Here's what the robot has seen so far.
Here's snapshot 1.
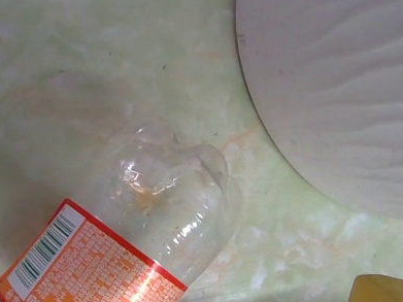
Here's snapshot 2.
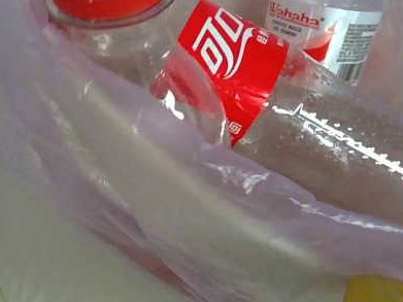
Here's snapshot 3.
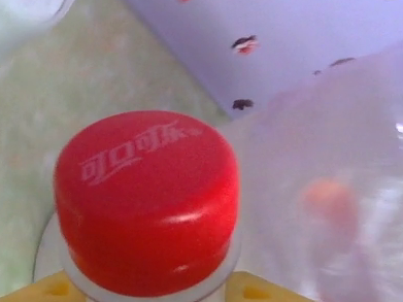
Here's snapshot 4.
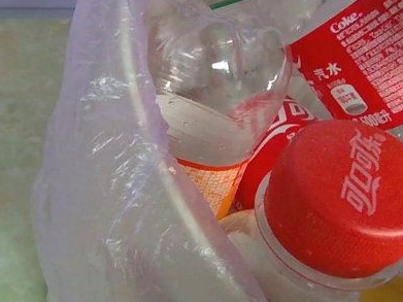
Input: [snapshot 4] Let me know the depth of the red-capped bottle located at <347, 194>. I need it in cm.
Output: 7.8 cm.
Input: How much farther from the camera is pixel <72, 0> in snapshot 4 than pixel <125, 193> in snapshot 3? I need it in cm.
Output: 50.3 cm.
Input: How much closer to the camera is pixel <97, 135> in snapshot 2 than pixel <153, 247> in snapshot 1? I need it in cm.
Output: 3.7 cm.
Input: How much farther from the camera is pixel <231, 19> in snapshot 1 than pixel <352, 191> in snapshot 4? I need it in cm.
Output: 14.2 cm.
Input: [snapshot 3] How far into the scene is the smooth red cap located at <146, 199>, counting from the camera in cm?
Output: 6.0 cm.
